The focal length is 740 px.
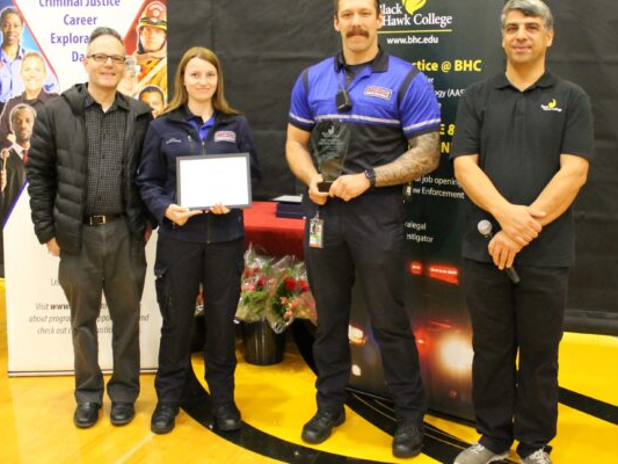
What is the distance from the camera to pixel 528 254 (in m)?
2.65

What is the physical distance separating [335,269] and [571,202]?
0.97 m

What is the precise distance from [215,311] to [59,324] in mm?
1214

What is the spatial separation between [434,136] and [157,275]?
4.37 feet

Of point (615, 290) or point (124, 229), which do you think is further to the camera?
point (615, 290)

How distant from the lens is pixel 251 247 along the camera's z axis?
4.31 m

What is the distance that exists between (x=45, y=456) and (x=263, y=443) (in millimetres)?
915

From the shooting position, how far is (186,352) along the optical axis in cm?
334

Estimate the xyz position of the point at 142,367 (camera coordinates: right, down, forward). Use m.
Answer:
(-0.92, 0.74, 4.07)

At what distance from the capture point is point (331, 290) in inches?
122

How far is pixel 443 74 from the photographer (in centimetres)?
318

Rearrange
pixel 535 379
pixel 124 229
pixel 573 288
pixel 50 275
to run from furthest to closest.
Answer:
pixel 573 288 → pixel 50 275 → pixel 124 229 → pixel 535 379

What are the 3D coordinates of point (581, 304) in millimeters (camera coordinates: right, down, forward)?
(1755, 467, 4746)

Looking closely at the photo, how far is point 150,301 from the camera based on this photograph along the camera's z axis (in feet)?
13.1

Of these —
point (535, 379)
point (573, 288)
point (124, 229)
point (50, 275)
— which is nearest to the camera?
point (535, 379)

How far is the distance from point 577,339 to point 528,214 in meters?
2.36

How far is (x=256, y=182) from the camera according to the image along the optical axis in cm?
329

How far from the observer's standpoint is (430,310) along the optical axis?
3.38m

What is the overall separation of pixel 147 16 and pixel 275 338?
6.08ft

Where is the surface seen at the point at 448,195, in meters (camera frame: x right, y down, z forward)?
(0.61, -0.16, 3.23)

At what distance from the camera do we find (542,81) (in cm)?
262

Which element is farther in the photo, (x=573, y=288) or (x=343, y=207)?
(x=573, y=288)
